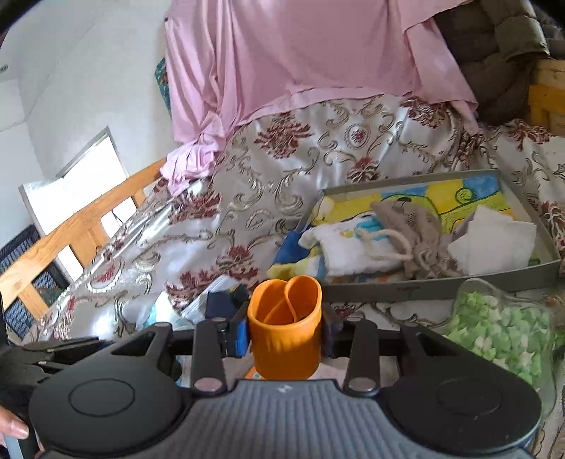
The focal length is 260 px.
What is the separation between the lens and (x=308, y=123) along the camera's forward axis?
607mm

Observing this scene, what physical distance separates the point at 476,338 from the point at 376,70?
90.0 cm

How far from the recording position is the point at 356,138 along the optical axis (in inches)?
20.82

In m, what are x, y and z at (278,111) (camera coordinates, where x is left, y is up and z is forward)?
(0.021, 0.378, 0.674)

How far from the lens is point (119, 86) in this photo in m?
1.027

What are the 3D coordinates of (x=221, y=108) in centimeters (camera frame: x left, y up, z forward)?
(24.6, 51.5, 87.7)

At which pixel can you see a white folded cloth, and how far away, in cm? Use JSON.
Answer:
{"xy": [494, 244], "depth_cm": 20.4}

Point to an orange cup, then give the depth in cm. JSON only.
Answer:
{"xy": [285, 335], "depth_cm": 9.9}

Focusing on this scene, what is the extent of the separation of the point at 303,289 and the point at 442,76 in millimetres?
671

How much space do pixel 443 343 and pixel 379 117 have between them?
0.566 meters

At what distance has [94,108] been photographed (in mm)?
1120

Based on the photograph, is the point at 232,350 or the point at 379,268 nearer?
the point at 232,350

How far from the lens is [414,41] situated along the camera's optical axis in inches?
18.43

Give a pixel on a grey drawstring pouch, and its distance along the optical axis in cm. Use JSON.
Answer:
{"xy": [417, 230], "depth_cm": 26.0}

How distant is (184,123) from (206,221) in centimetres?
71.9

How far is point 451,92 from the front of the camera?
0.466 meters

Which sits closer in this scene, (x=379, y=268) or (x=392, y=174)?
(x=379, y=268)

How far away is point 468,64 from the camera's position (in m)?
0.423

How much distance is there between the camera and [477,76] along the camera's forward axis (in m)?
0.407
